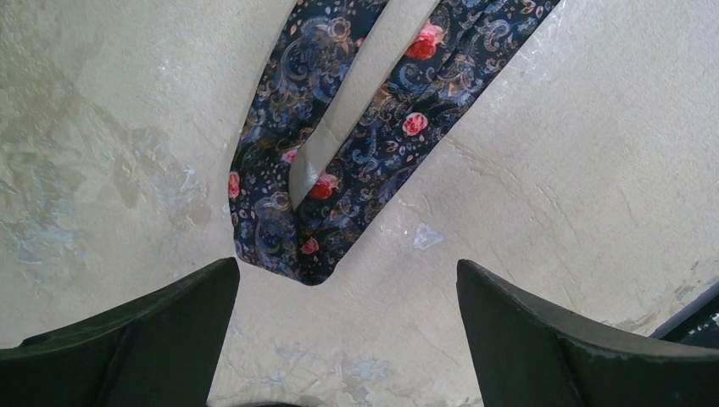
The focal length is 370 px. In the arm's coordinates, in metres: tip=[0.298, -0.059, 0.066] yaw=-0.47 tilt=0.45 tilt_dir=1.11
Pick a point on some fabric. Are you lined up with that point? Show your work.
Fabric: pixel (295, 242)
Where the gripper would land: (350, 216)
Error right in the picture ≈ -0.029 m
Error up in the picture ≈ -0.014 m
Picture right, in the arm's axes = (cos(yaw), sin(yaw)) = (cos(-0.47), sin(-0.47)) = (0.892, -0.453)
Picture up, in the arm's axes = (-sin(yaw), cos(yaw)) = (0.453, 0.892)
Move = error right · picture right + error up · picture up = -0.029 · (0.892, -0.453) + (-0.014) · (0.453, 0.892) = (-0.032, 0.001) m
Goal = tip + move = (0.298, -0.059) + (-0.032, 0.001) = (0.266, -0.058) m
Length of the move = √((-0.032)² + 0.001²) = 0.032 m
Lined up (within 0.02 m)? 0.032 ≥ 0.02, so no
